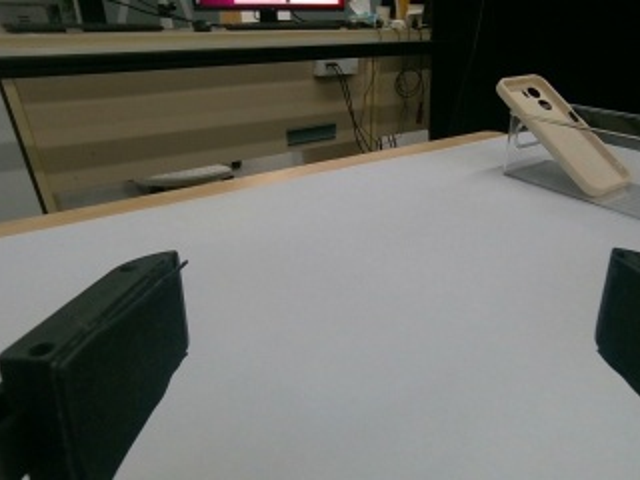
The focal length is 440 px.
How much further away from here is pixel <509, 325> than pixel <521, 455> (cm)? Digits only. 7.7
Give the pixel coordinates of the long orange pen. Can't see any long orange pen.
In three-dimensional space, how far apart are pixel <623, 157> and pixel <169, 297> (cm)? Digits only. 47.4
Please compute the straight-line distance between the beige phone case at <563, 131> and pixel <23, 193>. [cm] Digits only. 137.2
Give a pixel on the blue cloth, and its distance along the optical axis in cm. Blue cloth not visible.
